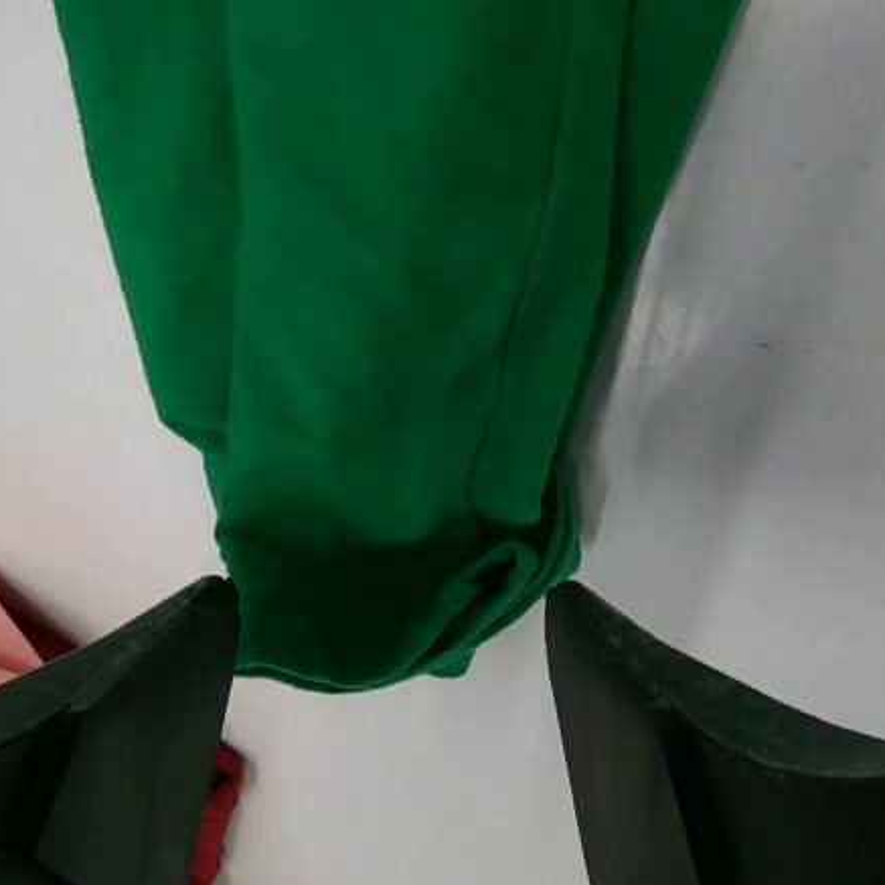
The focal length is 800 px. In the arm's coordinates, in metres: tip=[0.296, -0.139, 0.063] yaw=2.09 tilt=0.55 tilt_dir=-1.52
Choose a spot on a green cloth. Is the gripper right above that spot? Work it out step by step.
Green cloth: pixel (373, 242)
Where the gripper would land: (437, 520)
Gap right in the image ≈ -0.013 m
Gap up in the image ≈ 0.056 m
Image right, in the arm's axes = (cos(yaw), sin(yaw)) = (cos(2.09), sin(2.09)) = (-0.496, 0.868)
Image up, in the arm's axes = (-sin(yaw), cos(yaw)) = (-0.868, -0.496)
Move = gap right × image right + gap up × image up = -0.013 × (-0.496, 0.868) + 0.056 × (-0.868, -0.496) = (-0.042, -0.039) m
New position = tip + move = (0.296, -0.139) + (-0.042, -0.039) = (0.254, -0.178) m
Length of the move = √((-0.042)² + (-0.039)²) = 0.057 m
Lined up (within 0.02 m)? 0.057 ≥ 0.02, so no
